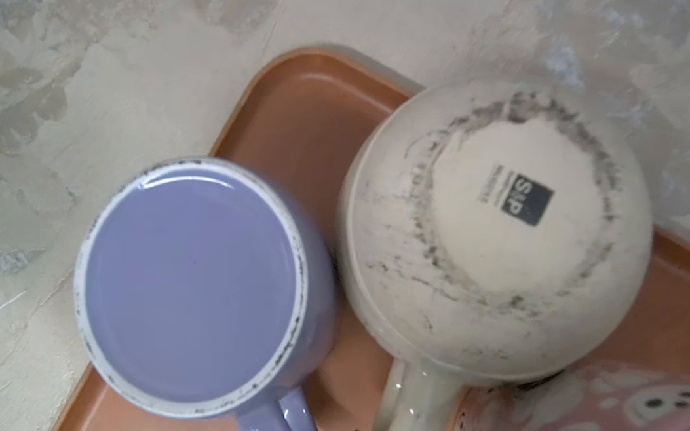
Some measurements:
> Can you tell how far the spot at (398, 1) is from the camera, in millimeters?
Approx. 242 mm.
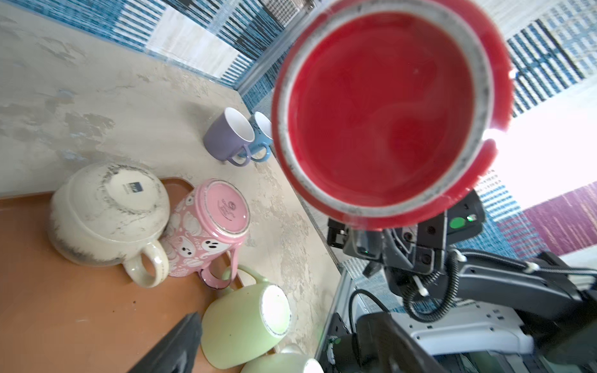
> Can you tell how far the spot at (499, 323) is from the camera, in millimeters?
Approx. 336 mm.
